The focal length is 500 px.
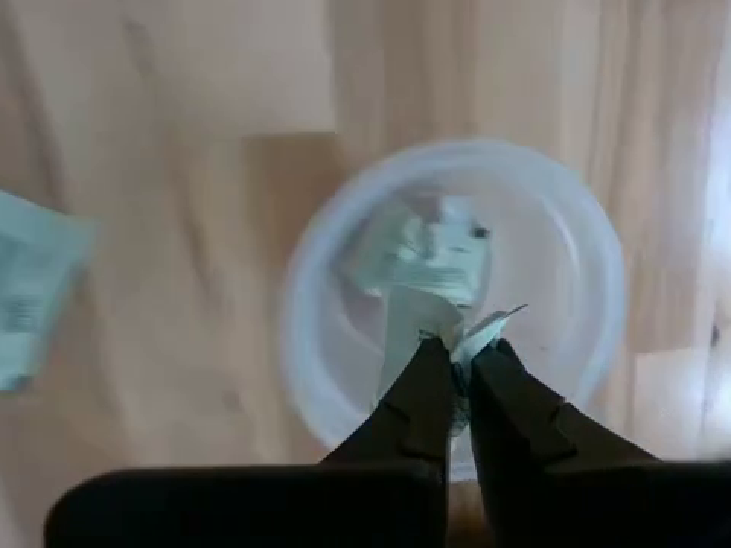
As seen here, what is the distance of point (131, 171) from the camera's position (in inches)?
6.33

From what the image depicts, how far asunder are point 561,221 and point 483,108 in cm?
5.5

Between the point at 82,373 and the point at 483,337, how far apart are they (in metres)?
0.140

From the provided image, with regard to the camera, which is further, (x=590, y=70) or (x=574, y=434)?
(x=590, y=70)

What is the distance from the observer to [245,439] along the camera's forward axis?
0.188m

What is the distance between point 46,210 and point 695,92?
0.239 m

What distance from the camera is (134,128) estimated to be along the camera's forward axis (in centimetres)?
15.8

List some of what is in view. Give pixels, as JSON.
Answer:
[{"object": "clear bin", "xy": [590, 229]}, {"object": "packet", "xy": [477, 331]}]

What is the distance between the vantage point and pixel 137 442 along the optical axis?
181 millimetres

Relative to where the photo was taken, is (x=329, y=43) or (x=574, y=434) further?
(x=329, y=43)

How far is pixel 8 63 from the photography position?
0.491 feet

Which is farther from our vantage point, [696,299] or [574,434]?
[696,299]

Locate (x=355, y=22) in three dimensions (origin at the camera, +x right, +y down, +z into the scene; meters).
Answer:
(-0.003, -0.082, 0.162)

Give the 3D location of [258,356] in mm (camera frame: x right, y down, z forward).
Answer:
(-38, 30, 181)

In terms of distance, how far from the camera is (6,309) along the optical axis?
0.163 metres

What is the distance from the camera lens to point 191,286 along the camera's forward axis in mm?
172

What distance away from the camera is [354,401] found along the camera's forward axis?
0.623 ft

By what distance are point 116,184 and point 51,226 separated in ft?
0.075
